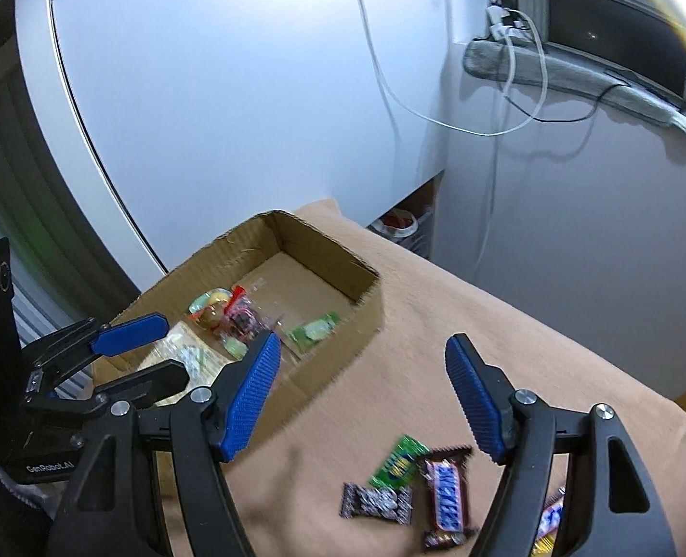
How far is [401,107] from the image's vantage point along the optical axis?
1.487 ft

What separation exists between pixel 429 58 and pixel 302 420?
60.2 centimetres

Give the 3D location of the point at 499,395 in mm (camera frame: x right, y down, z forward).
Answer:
(45, 35, 72)

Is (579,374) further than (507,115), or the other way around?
(507,115)

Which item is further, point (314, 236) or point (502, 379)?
point (314, 236)

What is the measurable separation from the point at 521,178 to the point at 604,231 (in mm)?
221

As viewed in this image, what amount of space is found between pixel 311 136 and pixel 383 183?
0.666ft

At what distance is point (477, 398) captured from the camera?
0.08 meters

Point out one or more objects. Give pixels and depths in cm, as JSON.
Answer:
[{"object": "red-and-dark wrapped sweet", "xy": [242, 320], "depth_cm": 25.2}, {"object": "brown chocolate bar", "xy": [444, 496], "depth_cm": 15.1}, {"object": "tan-covered worktop", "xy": [526, 337], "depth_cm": 23.1}, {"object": "shallow cardboard box", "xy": [310, 370], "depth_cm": 20.1}, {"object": "dark wrapped bar", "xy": [377, 503], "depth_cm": 16.2}, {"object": "green packet", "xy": [312, 334], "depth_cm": 26.0}]

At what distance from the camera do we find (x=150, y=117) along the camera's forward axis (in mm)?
214

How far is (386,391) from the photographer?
22.8 cm

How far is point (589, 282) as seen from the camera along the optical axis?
1.658 feet

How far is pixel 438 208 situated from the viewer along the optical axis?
762mm

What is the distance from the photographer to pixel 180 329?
24.9 cm

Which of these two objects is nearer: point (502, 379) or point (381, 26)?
point (502, 379)

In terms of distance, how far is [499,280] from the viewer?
29.07 inches

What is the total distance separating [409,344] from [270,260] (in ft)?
0.61

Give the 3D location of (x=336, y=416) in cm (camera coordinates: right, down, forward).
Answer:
(-0.6, 11.1, 22.1)
